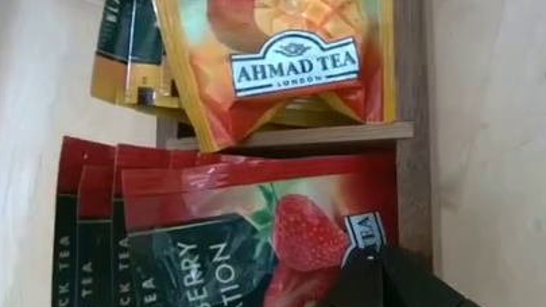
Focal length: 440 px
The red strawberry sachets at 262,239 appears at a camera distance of 95 mm.
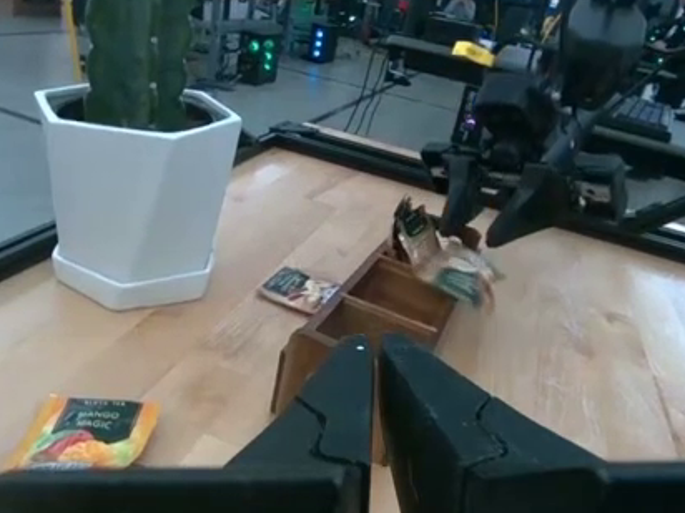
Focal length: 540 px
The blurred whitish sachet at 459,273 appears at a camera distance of 410 mm.
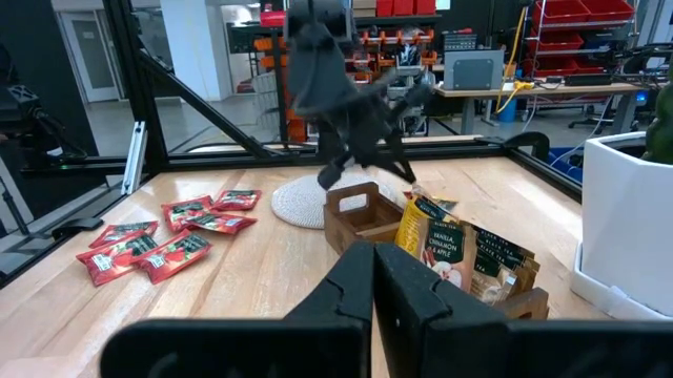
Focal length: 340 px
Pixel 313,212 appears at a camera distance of 503 mm.
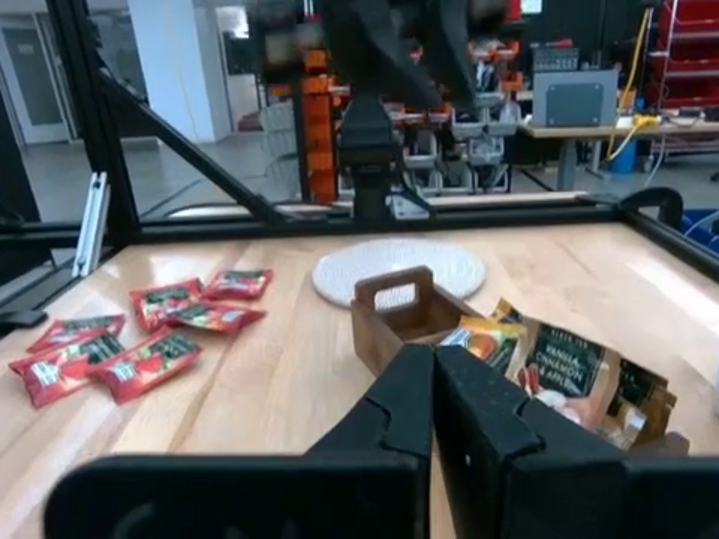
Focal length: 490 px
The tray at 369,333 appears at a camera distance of 384 mm.
